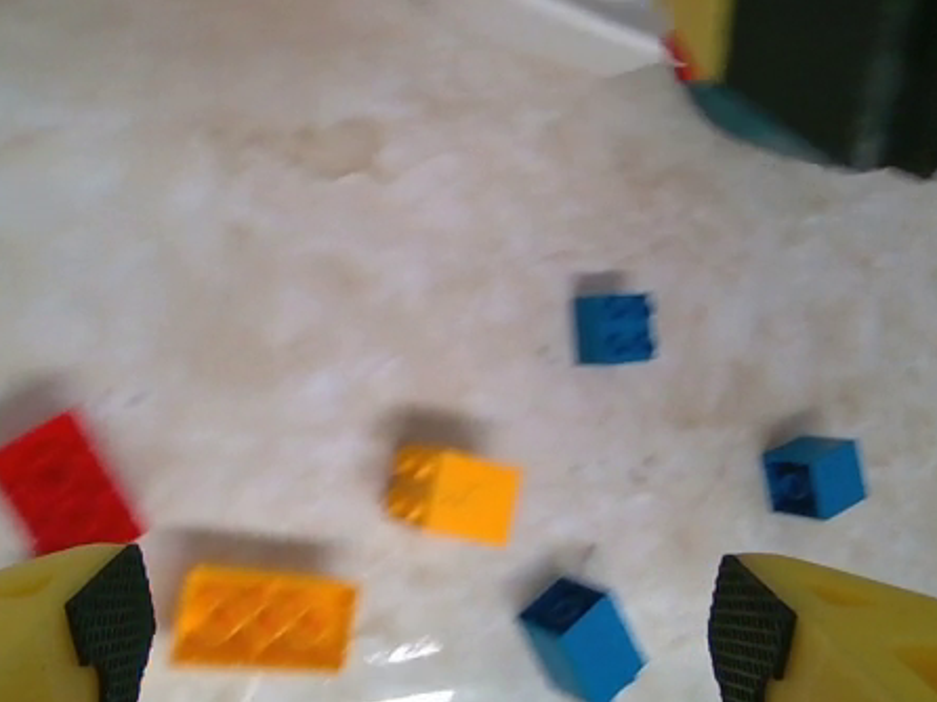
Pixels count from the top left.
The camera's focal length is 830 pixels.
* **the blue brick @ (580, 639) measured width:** 39 mm
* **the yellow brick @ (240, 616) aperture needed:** 32 mm
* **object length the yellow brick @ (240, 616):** 61 mm
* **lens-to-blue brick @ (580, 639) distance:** 334 mm
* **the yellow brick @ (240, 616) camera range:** 281 mm
